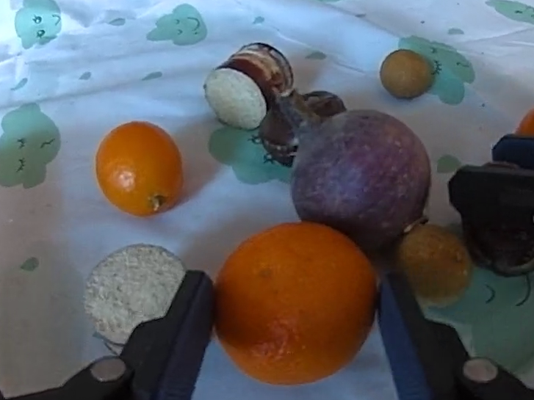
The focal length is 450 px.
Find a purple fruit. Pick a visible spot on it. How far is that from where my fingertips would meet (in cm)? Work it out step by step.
Where the fingertips would meet: pixel (294, 289), depth ≈ 13.1 cm
Purple fruit: pixel (363, 169), depth ≈ 13.4 cm
Ahead = object depth - fingertip depth = 13.4 - 13.1 = 0.3 cm
Right of the fingertips ≈ 2.1 cm
Down from the fingertips ≈ -3.6 cm
Straight-line distance = sqrt(ahead^2 + right^2 + down^2) = sqrt(0.3^2 + 2.1^2 + (-3.6)^2) = 4.2 cm
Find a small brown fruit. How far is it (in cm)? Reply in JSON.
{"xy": [408, 75], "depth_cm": 22.2}
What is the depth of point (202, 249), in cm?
16.3
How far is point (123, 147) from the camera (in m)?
0.163
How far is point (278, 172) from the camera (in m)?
0.192
